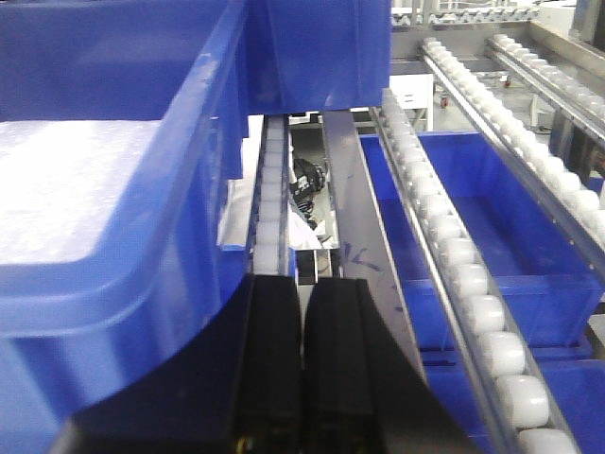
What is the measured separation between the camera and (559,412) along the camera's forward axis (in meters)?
0.271

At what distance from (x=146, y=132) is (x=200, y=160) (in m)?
0.203

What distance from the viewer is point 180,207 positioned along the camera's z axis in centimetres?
17.4

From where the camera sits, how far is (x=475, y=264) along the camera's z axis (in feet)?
1.255

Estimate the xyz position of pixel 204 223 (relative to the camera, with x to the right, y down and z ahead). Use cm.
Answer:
(-5.0, 1.0, 26.9)

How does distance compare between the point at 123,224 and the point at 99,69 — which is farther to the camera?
the point at 99,69

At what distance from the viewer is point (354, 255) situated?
0.363m

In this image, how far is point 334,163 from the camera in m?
0.499

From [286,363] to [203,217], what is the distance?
0.187 metres

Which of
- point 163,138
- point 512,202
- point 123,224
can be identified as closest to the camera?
point 123,224

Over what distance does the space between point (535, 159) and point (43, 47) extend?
546 millimetres

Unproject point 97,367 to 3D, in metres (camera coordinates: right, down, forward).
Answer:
(-0.066, 0.055, 0.160)

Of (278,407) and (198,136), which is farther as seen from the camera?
(198,136)

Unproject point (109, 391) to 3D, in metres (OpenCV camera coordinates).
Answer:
(-0.062, 0.063, 0.161)

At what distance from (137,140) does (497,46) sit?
78.2cm

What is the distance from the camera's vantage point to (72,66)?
1.641ft

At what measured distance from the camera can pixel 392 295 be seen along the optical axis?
32.3cm

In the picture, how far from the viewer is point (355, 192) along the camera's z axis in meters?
0.445

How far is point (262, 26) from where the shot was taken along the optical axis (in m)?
0.544

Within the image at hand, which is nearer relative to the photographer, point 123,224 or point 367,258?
point 123,224

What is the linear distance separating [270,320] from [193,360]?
0.022 metres

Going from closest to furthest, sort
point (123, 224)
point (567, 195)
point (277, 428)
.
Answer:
point (277, 428), point (123, 224), point (567, 195)

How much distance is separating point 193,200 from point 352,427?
7.47 inches
